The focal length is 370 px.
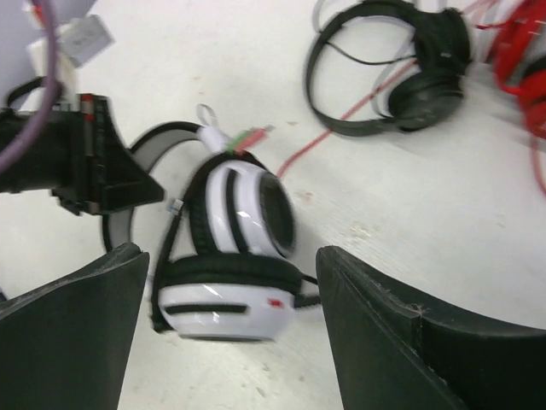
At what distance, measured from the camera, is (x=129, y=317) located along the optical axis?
12.2 cm

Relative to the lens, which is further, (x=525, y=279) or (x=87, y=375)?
(x=525, y=279)

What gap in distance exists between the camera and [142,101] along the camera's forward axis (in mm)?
526

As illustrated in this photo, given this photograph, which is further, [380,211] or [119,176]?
[380,211]

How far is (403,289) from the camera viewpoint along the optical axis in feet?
0.33

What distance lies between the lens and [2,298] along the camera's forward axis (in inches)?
19.76

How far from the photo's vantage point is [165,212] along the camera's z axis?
1.525 feet

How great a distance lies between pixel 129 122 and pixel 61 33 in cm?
27.3

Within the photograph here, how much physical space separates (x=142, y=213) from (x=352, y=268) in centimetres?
41.2

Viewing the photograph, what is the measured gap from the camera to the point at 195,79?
0.51 meters

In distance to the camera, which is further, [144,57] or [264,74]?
[144,57]

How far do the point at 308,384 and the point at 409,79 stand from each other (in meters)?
0.31

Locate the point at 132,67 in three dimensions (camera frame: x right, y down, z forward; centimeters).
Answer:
(-21.6, -21.1, 54.8)

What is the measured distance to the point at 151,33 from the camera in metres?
0.56

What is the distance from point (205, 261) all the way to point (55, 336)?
0.531 ft

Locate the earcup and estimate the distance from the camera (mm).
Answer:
(245, 213), 245 mm

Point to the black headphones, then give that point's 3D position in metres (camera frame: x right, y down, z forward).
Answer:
(420, 98), at (0.134, -0.098, 0.353)

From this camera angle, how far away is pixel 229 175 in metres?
0.26

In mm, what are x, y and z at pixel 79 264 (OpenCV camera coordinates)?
(-264, 81, 480)
